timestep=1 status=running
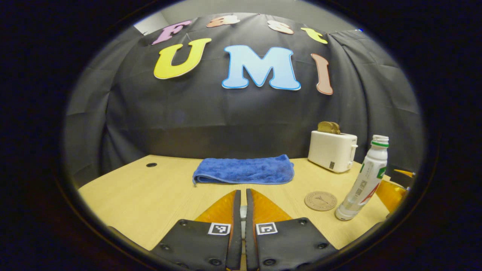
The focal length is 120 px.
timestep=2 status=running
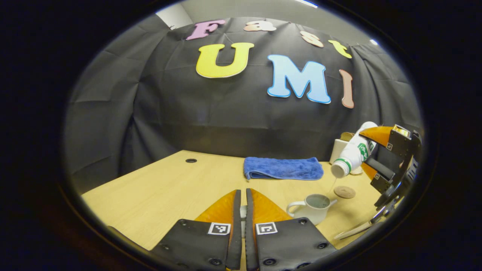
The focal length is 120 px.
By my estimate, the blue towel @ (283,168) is 0.502 m from the camera.
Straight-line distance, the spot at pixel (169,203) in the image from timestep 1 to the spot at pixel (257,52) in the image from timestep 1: 0.845 m.
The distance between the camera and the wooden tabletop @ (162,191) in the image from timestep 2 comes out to 0.270 m.
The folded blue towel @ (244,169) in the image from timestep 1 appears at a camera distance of 0.434 m.
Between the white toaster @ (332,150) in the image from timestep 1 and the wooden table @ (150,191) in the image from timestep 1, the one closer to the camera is the wooden table.
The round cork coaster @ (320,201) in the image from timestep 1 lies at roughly 0.235 m from the camera.
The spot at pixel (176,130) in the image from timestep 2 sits 0.681 m from the camera.
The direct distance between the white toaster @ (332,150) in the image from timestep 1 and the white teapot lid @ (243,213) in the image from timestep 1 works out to 0.502 m.
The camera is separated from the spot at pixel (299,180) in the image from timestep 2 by 0.442 m.
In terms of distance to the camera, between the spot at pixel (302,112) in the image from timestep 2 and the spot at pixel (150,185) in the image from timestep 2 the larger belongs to the spot at pixel (302,112) in the image from timestep 2.
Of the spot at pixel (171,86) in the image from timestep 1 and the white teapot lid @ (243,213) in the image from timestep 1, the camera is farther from the spot at pixel (171,86) in the image from timestep 1.
